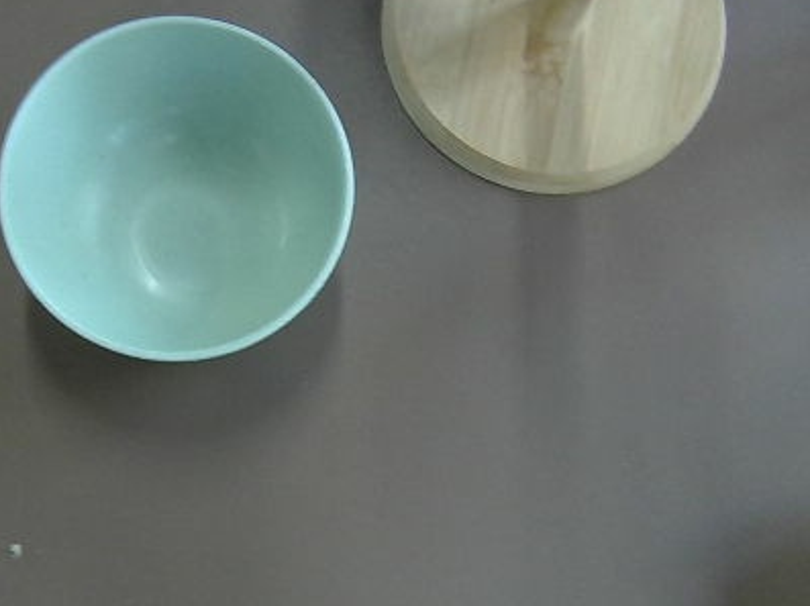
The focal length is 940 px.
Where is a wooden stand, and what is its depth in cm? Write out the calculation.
Location: (553, 64)
Endpoints: (388, 68), (719, 68)
Span in pixels = 719 − 388 = 331 px
Actual span ≈ 14.4 cm
Distance = focal length × actual span ÷ span in pixels = 940 × 14.4 ÷ 331 = 40.9 cm
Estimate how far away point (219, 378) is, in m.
0.407
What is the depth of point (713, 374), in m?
0.407
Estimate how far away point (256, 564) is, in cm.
39.9
